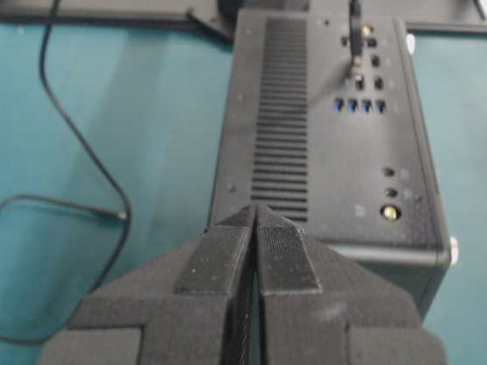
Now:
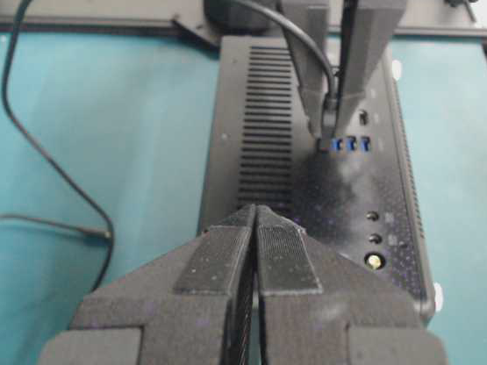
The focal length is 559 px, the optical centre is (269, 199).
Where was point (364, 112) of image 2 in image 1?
[379, 79]
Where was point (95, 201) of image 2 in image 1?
[109, 183]
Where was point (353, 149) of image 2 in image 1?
[368, 112]
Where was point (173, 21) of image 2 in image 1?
[187, 14]
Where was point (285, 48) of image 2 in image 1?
[300, 21]
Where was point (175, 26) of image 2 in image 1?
[190, 20]
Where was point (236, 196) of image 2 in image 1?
[252, 153]
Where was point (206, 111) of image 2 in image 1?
[220, 101]
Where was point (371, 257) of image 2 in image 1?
[387, 209]
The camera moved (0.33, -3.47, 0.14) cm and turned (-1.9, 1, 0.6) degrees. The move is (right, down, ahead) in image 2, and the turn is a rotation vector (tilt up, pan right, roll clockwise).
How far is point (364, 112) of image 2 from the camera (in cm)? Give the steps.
In image 1: (379, 79)
Lens distortion: small
Corrected for the turn = (379, 79) rotated by (1.9, -1, -0.6) degrees = (368, 59)
Disparity in y = 59 - 112 = -53 px
Pixels from centre = 59 - 199 = -140 px
Depth = (focal length * move down - pixels from centre * move ahead) / disparity = (559 * (-3.47) - (-140) * 0.14) / (-53) = (-1939.73 - (-19.6)) / (-53) = -1920.13 / (-53) = 36.2 cm
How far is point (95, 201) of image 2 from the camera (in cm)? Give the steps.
In image 1: (109, 183)
Lens distortion: small
Corrected for the turn = (109, 183) rotated by (1.9, -1, -0.6) degrees = (98, 166)
Disparity in y = 166 - 201 = -35 px
Pixels from centre = 166 - 199 = -33 px
Depth = (focal length * move down - pixels from centre * move ahead) / disparity = (559 * (-3.47) - (-33) * 0.14) / (-35) = (-1939.73 - (-4.62)) / (-35) = -1935.11 / (-35) = 55.3 cm
